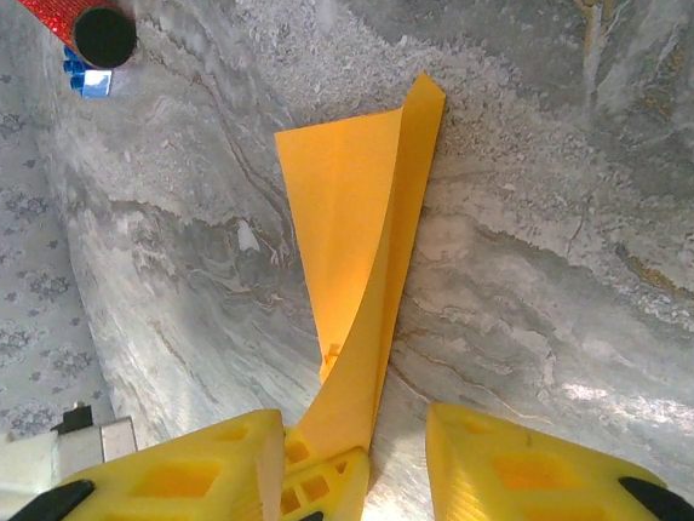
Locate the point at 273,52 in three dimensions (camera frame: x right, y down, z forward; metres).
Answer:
(-0.032, -0.089, 0.200)

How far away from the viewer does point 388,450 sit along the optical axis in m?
0.212

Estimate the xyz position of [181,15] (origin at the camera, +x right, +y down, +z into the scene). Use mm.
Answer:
(-90, -133, 252)

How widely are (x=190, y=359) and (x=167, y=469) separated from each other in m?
0.331

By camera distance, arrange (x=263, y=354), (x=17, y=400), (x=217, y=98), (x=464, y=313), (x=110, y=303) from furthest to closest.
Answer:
(x=17, y=400) → (x=110, y=303) → (x=263, y=354) → (x=217, y=98) → (x=464, y=313)

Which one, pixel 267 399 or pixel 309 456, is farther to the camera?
pixel 267 399

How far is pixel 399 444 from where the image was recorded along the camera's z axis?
206 millimetres

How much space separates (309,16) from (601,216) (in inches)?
5.06

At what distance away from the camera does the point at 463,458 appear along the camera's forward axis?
2.74 inches

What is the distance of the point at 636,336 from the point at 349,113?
11.8cm

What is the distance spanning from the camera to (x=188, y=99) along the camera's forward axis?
271 mm

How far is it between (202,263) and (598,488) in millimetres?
286

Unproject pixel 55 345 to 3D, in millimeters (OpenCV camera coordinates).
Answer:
(-415, 121, 673)

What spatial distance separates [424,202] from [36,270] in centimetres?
67.7

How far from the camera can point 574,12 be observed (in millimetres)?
110

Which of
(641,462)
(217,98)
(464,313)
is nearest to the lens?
(641,462)

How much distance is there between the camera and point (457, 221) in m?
0.152

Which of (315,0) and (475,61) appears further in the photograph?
(315,0)

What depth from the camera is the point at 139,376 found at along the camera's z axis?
52.7 cm

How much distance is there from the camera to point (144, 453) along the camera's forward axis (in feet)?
0.239

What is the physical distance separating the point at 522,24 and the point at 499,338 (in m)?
0.092

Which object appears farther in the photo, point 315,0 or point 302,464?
point 302,464

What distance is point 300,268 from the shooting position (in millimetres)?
228
